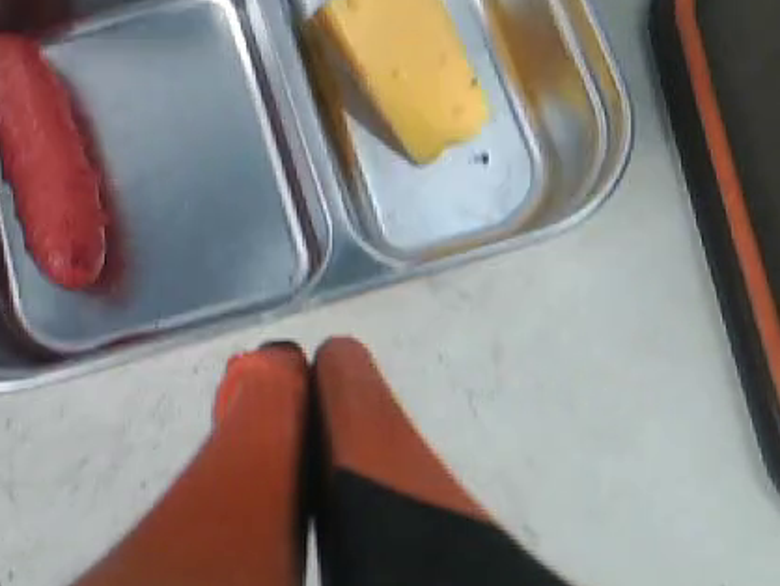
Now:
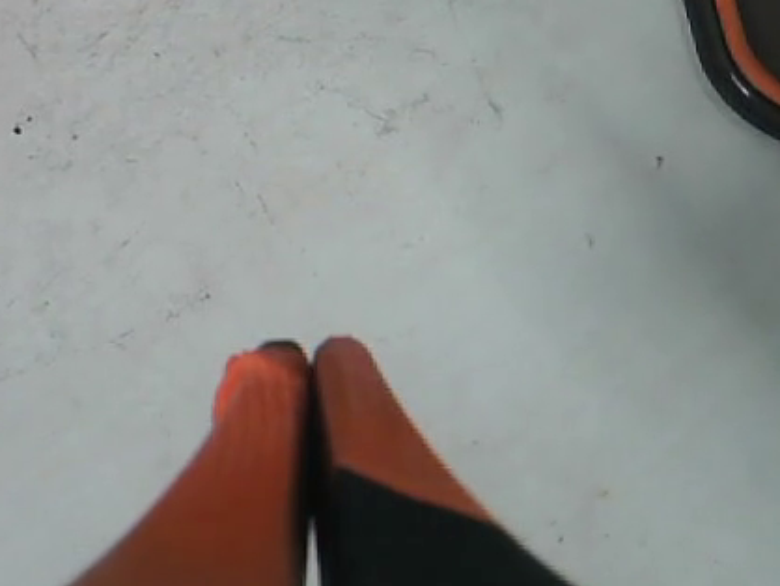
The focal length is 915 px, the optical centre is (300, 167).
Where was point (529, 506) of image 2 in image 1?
out of view
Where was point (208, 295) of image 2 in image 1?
out of view
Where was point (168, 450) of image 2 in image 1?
out of view
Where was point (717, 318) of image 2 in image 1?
out of view
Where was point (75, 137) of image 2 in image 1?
out of view
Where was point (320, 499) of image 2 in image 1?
on the gripper
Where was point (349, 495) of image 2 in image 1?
on the gripper
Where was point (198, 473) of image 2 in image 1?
on the gripper
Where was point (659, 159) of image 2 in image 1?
out of view
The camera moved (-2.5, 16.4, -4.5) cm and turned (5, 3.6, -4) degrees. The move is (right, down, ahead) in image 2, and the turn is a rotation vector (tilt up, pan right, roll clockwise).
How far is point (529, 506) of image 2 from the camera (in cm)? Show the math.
Same point in image 1: out of view, so can't triangulate
Depth by eye ≈ 28.0 cm
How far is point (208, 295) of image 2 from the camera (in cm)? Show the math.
Same point in image 1: out of view, so can't triangulate
Depth by eye ≈ 30.0 cm
